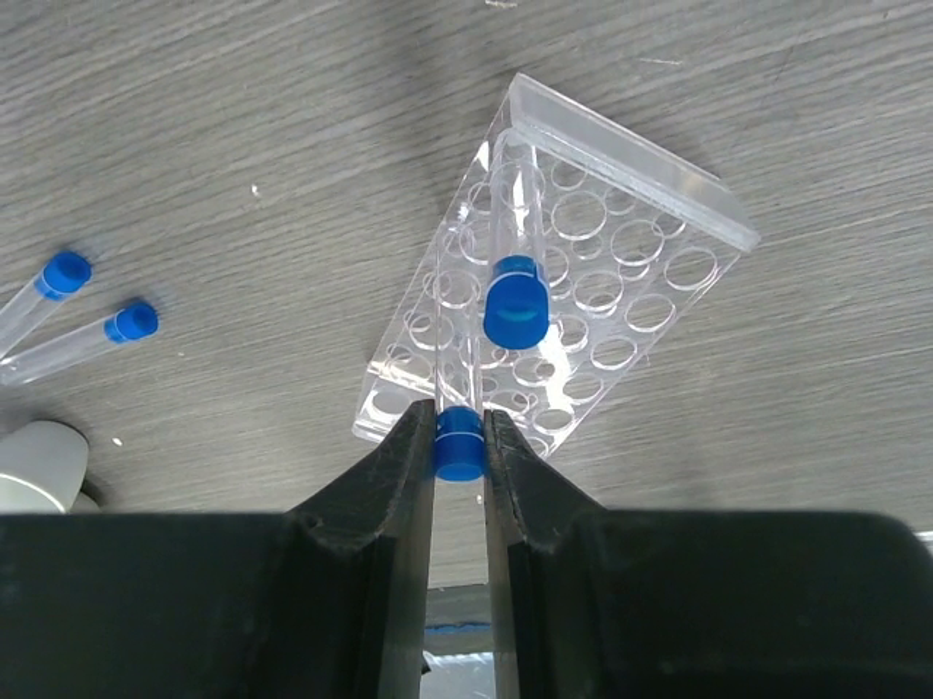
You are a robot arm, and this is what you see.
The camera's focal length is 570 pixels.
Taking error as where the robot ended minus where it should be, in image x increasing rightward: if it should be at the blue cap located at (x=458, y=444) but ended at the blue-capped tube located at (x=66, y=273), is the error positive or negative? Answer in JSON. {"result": "negative"}
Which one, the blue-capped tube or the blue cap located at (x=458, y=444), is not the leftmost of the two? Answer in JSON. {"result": "the blue cap"}
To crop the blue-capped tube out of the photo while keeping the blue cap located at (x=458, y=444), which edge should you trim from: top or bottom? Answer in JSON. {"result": "top"}
